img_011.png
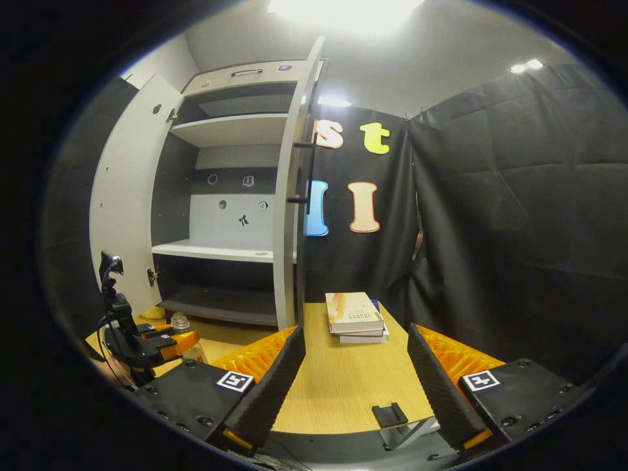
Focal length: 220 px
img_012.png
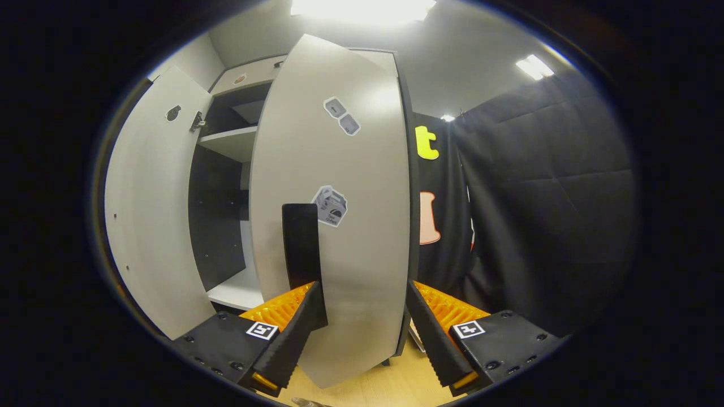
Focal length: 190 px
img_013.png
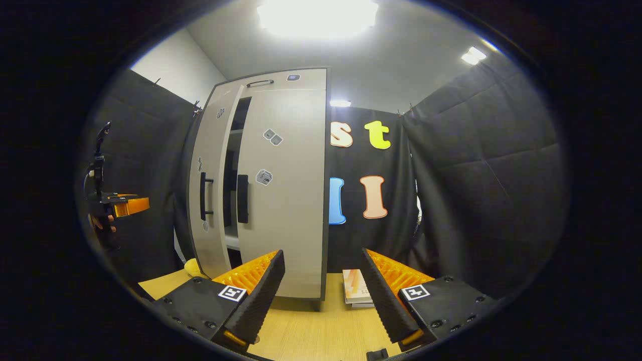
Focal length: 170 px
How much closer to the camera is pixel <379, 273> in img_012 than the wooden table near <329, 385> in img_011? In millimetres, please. 102 mm
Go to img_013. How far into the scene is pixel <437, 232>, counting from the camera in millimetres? Approximately 730 mm
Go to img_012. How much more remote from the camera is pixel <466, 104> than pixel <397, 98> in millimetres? Approximately 680 mm
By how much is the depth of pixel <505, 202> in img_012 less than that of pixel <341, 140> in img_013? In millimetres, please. 391 mm
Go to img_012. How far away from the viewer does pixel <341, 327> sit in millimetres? Approximately 317 mm
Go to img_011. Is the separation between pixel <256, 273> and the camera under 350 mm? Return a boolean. False
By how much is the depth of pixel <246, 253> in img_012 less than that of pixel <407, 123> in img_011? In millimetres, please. 621 mm
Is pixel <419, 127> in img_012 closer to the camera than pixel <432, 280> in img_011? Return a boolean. False
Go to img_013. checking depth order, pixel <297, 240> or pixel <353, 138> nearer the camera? Pixel <297, 240>
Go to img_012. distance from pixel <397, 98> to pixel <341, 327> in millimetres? Approximately 599 mm
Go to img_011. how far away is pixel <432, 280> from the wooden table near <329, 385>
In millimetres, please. Approximately 794 mm
